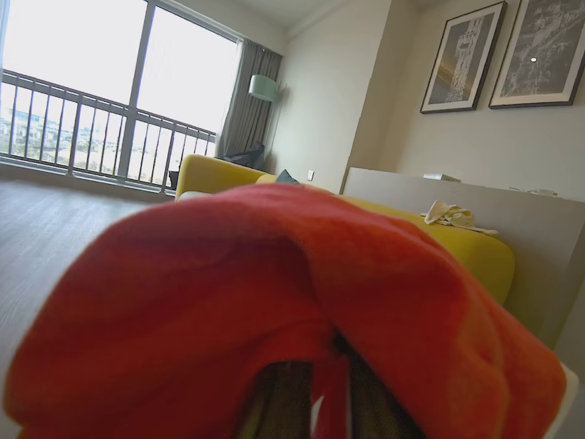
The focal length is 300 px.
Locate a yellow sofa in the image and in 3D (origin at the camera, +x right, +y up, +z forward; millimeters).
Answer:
[464,250], at (575, -107, 955)

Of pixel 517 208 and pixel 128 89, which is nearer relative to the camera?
pixel 517 208

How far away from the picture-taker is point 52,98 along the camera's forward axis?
300.9 centimetres

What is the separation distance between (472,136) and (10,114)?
379.2 centimetres

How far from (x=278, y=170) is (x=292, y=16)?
164.4 cm

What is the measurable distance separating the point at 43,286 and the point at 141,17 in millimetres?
2953

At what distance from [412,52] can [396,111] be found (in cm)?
44.6

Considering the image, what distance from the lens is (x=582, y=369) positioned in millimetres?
960

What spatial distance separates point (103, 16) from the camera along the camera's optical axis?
9.902 ft

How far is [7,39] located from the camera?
2727 mm

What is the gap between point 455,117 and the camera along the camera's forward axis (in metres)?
1.728

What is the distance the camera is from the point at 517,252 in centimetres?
101.6

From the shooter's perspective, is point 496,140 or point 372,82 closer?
point 496,140

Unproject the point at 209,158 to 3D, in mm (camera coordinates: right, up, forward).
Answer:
(-717, 527, 2750)

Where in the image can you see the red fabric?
[280,292]

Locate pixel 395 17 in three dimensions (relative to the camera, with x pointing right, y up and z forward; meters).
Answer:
(0.743, 1.456, 2.093)

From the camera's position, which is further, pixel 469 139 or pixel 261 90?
pixel 261 90

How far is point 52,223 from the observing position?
2.071 metres

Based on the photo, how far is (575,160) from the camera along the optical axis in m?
1.137
